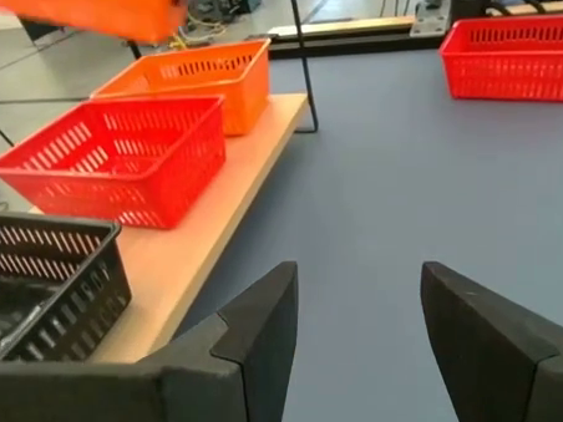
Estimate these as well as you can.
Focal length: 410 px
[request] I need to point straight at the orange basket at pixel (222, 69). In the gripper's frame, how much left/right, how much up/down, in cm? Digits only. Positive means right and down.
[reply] (-11.3, -5.5)
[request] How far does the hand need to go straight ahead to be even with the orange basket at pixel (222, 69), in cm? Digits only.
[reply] 34.2
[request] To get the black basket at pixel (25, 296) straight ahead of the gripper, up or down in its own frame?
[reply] down
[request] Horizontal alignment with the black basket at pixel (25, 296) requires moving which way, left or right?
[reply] left
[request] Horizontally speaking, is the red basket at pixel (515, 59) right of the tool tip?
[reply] Yes
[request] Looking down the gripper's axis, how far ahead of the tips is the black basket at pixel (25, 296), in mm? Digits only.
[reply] 130
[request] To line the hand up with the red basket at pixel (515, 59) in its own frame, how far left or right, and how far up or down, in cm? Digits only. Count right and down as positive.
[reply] (18.4, -6.5)
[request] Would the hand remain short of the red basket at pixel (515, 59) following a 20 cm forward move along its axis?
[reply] Yes
